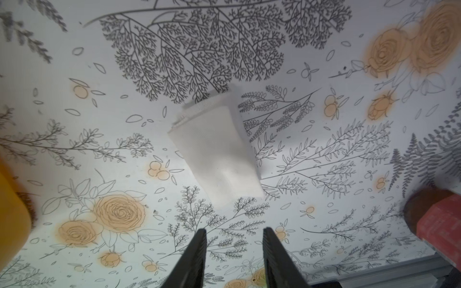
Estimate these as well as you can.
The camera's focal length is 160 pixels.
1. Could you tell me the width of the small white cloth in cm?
About 5.1 cm across.
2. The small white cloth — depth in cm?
About 12.1 cm.
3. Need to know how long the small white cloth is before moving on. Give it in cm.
I'd put the small white cloth at 9.0 cm.
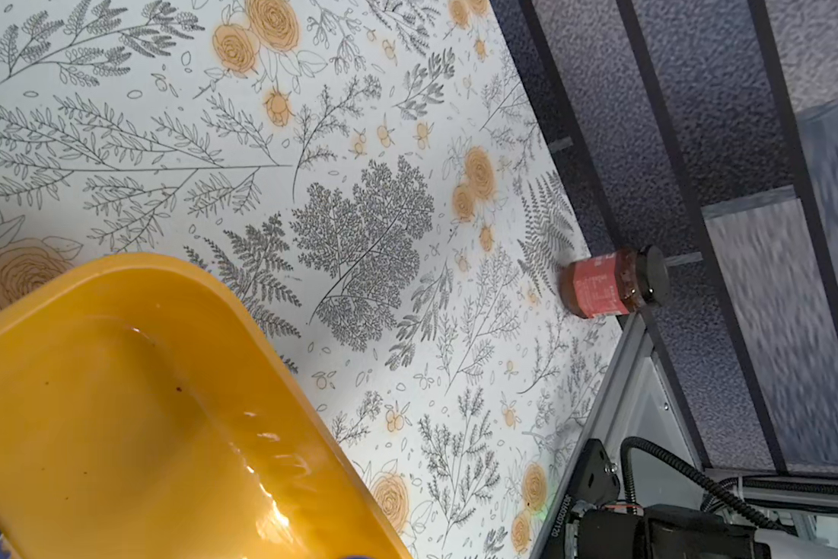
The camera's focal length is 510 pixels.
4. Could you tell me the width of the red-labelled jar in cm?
About 5.5 cm across.
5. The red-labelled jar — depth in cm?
About 48.1 cm.
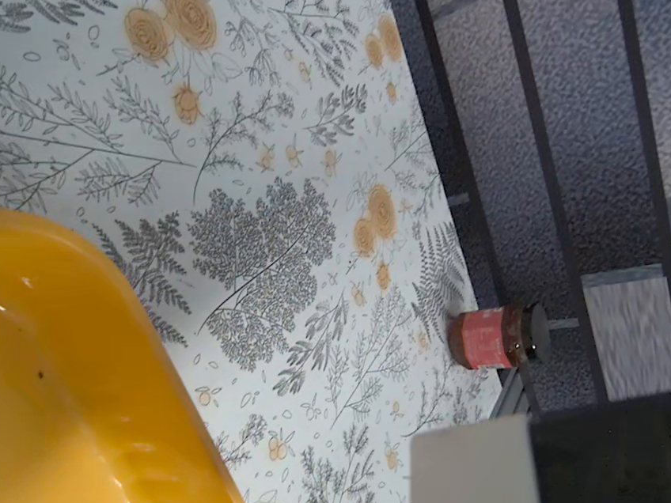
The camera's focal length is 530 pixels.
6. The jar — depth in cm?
About 50.6 cm.
